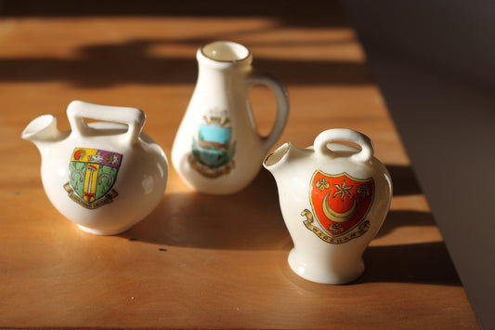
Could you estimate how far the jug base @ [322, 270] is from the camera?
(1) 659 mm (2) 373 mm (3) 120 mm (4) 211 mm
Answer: 2
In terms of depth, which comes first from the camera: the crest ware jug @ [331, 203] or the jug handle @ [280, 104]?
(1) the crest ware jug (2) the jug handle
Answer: 1
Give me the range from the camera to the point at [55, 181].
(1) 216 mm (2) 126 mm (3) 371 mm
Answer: 3
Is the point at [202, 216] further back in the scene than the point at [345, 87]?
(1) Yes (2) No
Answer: 2
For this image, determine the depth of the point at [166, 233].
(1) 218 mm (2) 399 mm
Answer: 2
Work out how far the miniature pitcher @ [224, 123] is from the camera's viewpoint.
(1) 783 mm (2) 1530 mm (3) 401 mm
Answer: 3
